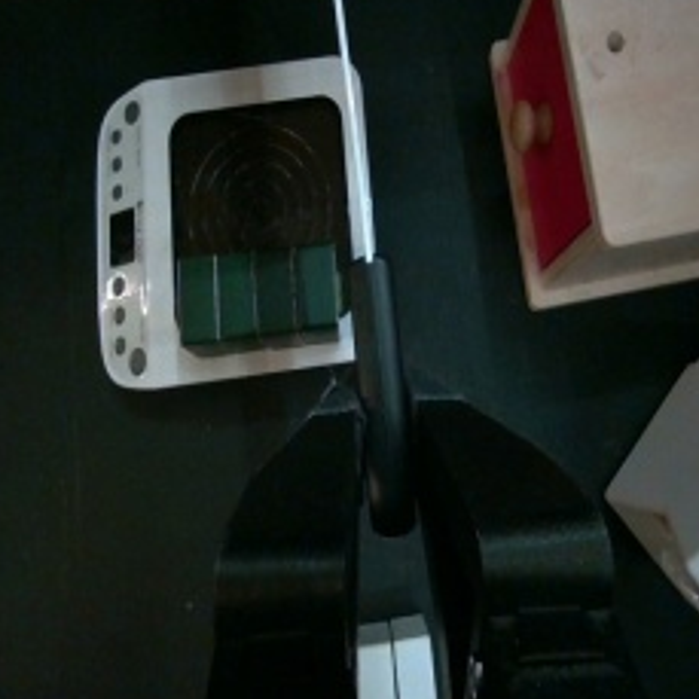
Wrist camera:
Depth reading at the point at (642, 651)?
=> In this image, the depth of the point at (642, 651) is roughly 29.5 cm.
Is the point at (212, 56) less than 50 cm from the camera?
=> yes
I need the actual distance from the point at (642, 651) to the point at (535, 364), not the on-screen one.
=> Straight-line distance, the point at (642, 651) to the point at (535, 364): 14.9 cm.
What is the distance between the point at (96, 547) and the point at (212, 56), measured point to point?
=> The vector from the point at (96, 547) to the point at (212, 56) has a length of 27.4 cm.
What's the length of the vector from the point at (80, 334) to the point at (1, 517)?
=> The segment joining the point at (80, 334) and the point at (1, 517) has a length of 10.3 cm.
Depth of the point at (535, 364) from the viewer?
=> The range from the camera to the point at (535, 364) is 32.3 cm.
